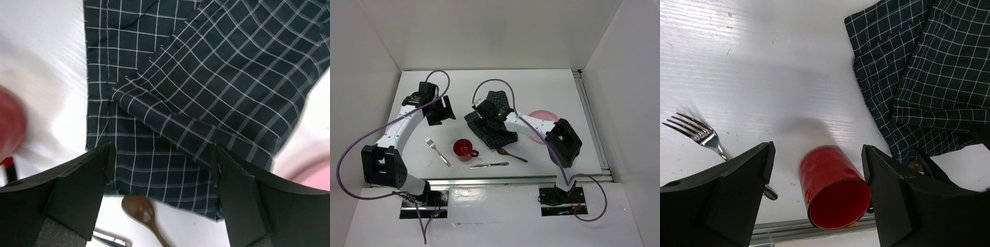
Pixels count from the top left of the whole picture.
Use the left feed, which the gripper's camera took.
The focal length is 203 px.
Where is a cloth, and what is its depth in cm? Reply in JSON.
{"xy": [195, 77], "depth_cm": 19.6}
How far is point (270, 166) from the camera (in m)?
0.16
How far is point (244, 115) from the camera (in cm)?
18.1
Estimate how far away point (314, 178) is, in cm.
25.8
